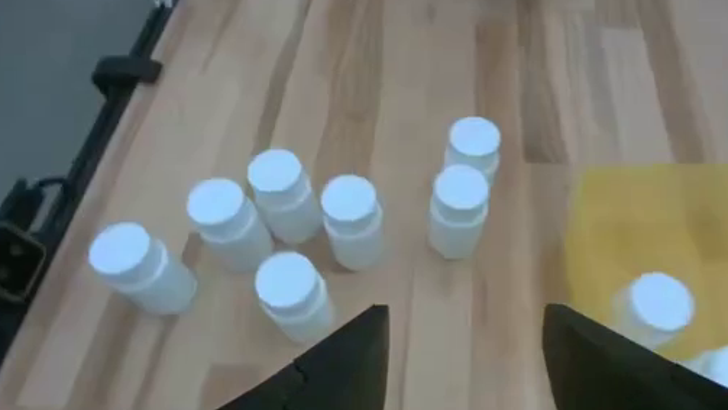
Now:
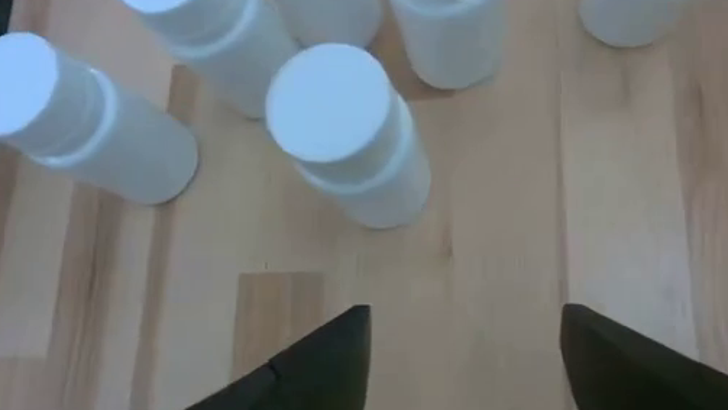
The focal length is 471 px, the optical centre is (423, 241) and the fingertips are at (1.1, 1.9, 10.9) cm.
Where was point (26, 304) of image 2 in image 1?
[56, 372]
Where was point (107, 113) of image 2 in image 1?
[162, 266]
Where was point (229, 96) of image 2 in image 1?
[224, 260]
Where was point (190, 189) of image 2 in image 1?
[188, 309]
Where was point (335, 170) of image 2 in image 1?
[284, 311]
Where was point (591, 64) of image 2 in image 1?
[432, 266]
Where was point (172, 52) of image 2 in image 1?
[204, 239]
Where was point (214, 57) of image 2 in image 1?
[226, 244]
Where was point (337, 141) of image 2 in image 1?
[288, 297]
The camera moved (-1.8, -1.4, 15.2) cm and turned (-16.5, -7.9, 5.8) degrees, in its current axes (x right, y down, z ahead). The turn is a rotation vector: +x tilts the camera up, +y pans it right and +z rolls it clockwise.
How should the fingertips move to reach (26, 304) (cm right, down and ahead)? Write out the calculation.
In image 1: (56, 372)
Lens distortion: small
Corrected for the turn = (56, 372) rotated by (16.5, 7.9, -5.8) degrees = (170, 257)
Shift in x = 170 − 26 = 144 px
Pixels from centre = 170 − 423 = -253 px
Depth = (focal length × move right − pixels from centre × move ahead) ÷ shift = (471 × (-1.8) − (-253) × 15.2) ÷ 144 = (-847.8 − (-3845.6)) ÷ 144 = 2997.8 ÷ 144 = 20.8 cm
Right of the camera ≈ -17.8 cm
Down from the camera ≈ 2.8 cm
Offset = (right, down, depth) − fingertips = (-17.8, 2.8, 20.8) − (1.1, 1.9, 10.9) = (-18.9, 0.9, 9.9) cm
Would closing now pinch that exact spot? no
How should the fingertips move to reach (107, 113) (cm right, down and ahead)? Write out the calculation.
In image 1: (162, 266)
Lens distortion: small
Corrected for the turn = (162, 266) rotated by (16.5, 7.9, -5.8) degrees = (235, 153)
Shift in x = 235 − 107 = 128 px
Pixels from centre = 235 − 423 = -188 px
Depth = (focal length × move right − pixels from centre × move ahead) ÷ shift = (471 × (-1.8) − (-188) × 15.2) ÷ 128 = (-847.8 − (-2857.6)) ÷ 128 = 2009.8 ÷ 128 = 15.7 cm
Right of the camera ≈ -10.7 cm
Down from the camera ≈ -4.3 cm
Offset = (right, down, depth) − fingertips = (-10.7, -4.3, 15.7) − (1.1, 1.9, 10.9) = (-11.8, -6.2, 4.8) cm
Would closing now pinch that exact spot? no
